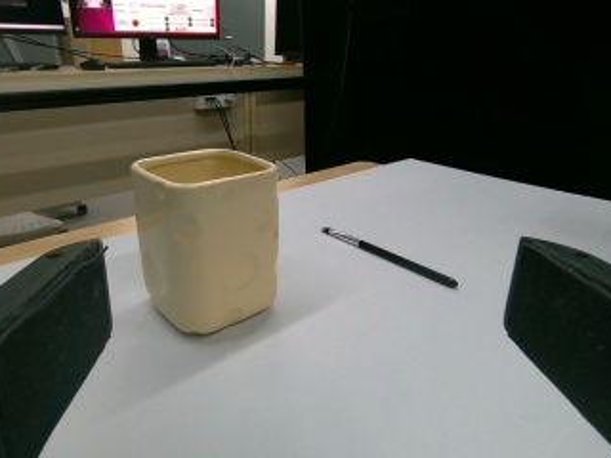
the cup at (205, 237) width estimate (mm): 95
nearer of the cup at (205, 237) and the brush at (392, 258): cup
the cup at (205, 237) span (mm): 135
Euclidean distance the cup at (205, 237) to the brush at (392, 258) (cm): 20.5
